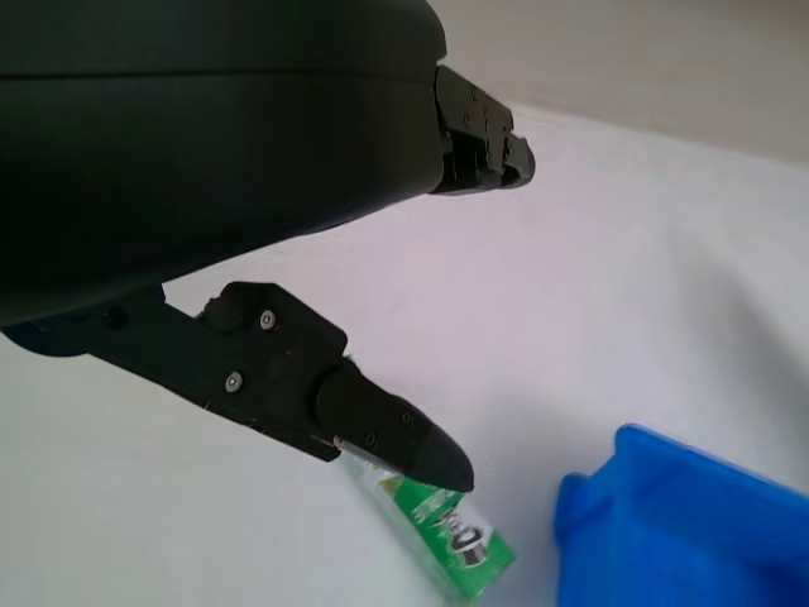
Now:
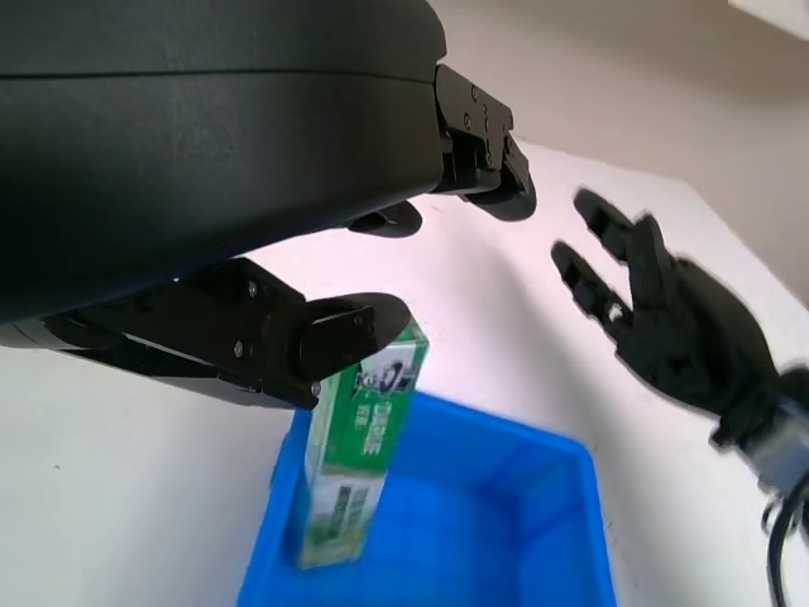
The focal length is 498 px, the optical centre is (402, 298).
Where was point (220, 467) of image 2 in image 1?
[520, 496]
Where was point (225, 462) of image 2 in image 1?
[524, 491]
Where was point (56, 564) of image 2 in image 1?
[402, 577]
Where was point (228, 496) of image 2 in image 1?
[531, 525]
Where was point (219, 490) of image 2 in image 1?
[522, 518]
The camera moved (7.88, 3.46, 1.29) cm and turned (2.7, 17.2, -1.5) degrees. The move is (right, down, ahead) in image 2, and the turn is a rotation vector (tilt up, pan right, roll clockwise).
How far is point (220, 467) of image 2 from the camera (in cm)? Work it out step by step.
In image 1: (520, 496)
Lens distortion: small
Without the rotation = (520, 496) rotated by (-2.7, -17.2, 1.5) degrees = (364, 520)
Disparity in x = 364 − 220 = 144 px
Pixels from centre = 364 − 402 = -38 px
Depth = (focal length × move right − pixels from centre × move ahead) ÷ disparity = (498 × 7.88 − (-38) × 1.29) ÷ 144 = (3924.24 − (-49.02)) ÷ 144 = 3973.26 ÷ 144 = 27.6 cm
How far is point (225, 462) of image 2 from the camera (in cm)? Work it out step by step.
In image 1: (524, 491)
Lens distortion: small
Without the rotation = (524, 491) rotated by (-2.7, -17.2, 1.5) degrees = (368, 514)
Disparity in x = 368 − 225 = 143 px
Pixels from centre = 368 − 402 = -34 px
Depth = (focal length × move right − pixels from centre × move ahead) ÷ disparity = (498 × 7.88 − (-34) × 1.29) ÷ 143 = (3924.24 − (-43.86)) ÷ 143 = 3968.1 ÷ 143 = 27.7 cm
